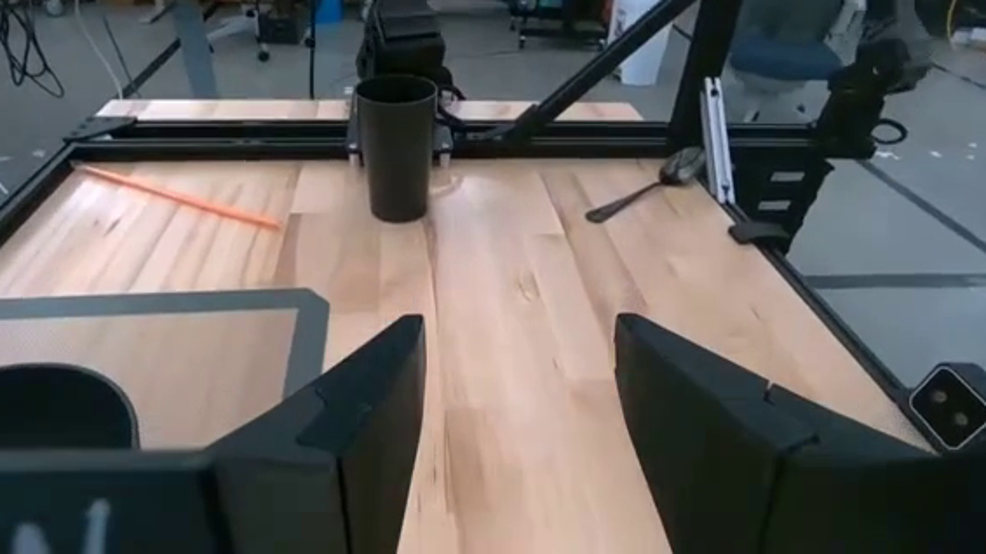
Along the gripper's pointing direction, would the spot @ (396,147) lie beyond a 30 centimeters advance? Answer yes or no. yes
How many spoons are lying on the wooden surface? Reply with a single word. One
Left/right offset of the spot @ (396,147) with respect to the end effector? left 8.4 centimeters
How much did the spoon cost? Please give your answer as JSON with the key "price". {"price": "can't tell from the photo"}
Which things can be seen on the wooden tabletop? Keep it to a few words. Dark cup, spoon, orange stick, grey-bordered mat
